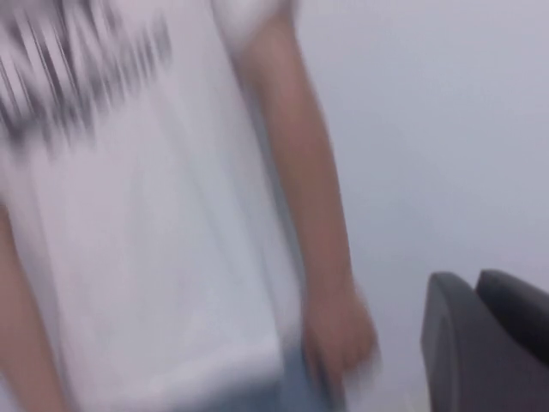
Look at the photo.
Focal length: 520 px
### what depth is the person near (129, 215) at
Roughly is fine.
57 cm

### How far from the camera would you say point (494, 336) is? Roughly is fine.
9 cm

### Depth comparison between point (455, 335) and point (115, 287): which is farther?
point (115, 287)

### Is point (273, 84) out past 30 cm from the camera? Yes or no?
yes

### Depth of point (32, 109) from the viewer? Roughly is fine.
55 cm

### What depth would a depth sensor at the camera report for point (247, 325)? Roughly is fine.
60 cm

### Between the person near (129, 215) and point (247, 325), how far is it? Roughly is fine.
18 cm

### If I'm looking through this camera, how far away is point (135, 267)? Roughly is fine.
58 cm

